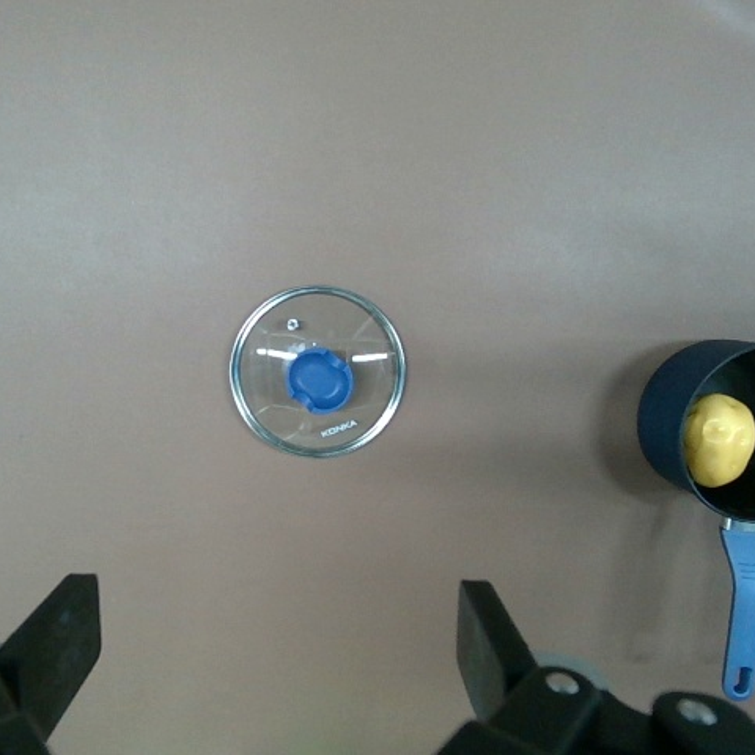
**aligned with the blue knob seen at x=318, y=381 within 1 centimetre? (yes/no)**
no

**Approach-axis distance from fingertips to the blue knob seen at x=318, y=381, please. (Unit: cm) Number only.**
39.9

